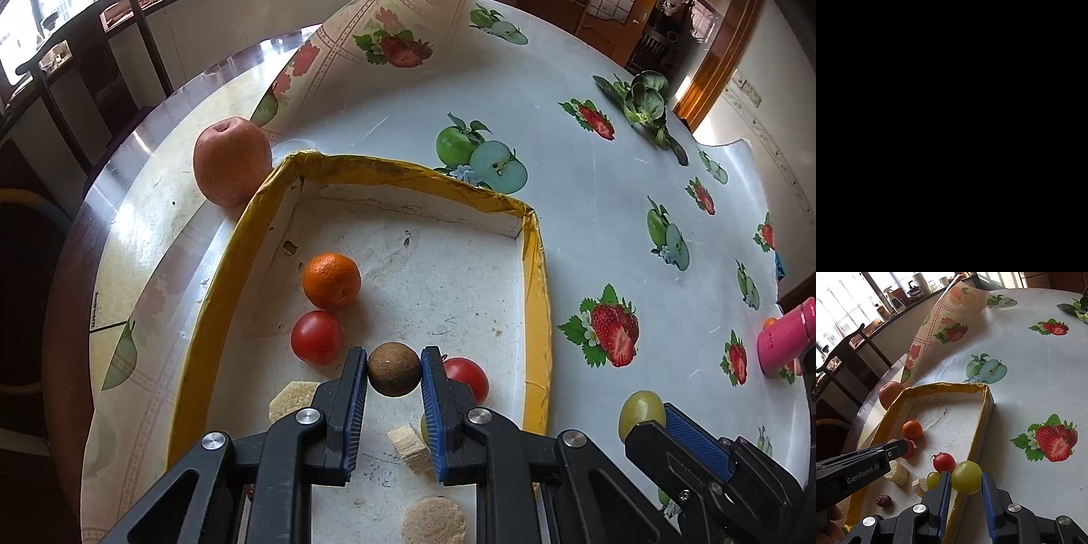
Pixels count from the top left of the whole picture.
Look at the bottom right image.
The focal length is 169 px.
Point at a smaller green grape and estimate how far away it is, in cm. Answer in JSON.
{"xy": [933, 480], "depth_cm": 21.9}
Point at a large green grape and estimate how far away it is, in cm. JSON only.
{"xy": [966, 477], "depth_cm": 11.8}
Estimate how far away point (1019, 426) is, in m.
0.24
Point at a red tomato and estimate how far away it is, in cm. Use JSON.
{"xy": [944, 462], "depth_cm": 22.3}
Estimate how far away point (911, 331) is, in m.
1.14
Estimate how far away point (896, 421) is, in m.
0.32
